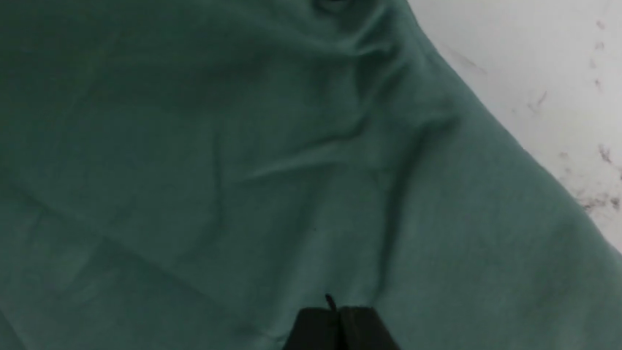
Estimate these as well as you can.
distance from camera to point <486, 47>: 9.5 in
point <274, 185> observed depth: 9.5 in
point <199, 180> camera distance: 9.6 in
distance from camera to point <462, 243>: 9.3 in
point <264, 110> distance from lens: 9.4 in
viewer distance to point <166, 33>: 9.6 in
